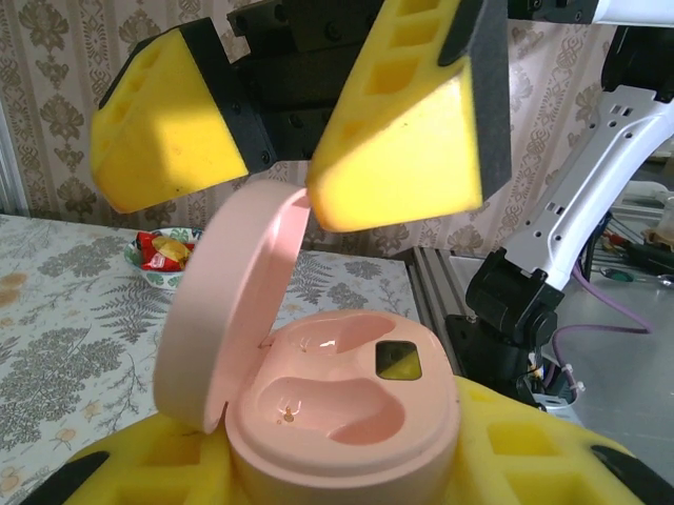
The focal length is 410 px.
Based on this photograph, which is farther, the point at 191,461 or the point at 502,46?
the point at 502,46

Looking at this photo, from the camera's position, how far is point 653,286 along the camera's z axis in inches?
29.70

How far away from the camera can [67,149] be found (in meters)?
0.68

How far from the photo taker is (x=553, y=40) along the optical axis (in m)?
0.60

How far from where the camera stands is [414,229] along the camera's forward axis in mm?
750

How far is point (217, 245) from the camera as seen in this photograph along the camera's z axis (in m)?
0.06

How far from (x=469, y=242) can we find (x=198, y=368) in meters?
0.75

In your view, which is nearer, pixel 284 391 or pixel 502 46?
pixel 284 391

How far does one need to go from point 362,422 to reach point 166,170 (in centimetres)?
11.0

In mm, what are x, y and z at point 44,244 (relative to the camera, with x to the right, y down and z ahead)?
(-448, -13, 615)

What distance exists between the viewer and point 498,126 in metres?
0.10

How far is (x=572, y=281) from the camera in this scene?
72.2 cm

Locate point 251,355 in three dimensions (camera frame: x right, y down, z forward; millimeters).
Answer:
(-17, 19, 78)

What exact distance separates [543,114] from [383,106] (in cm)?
68.2

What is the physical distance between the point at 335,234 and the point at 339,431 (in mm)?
690

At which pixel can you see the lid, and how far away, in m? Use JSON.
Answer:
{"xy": [225, 305], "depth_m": 0.058}

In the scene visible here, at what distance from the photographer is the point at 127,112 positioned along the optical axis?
129 mm

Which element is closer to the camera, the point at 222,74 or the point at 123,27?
the point at 222,74
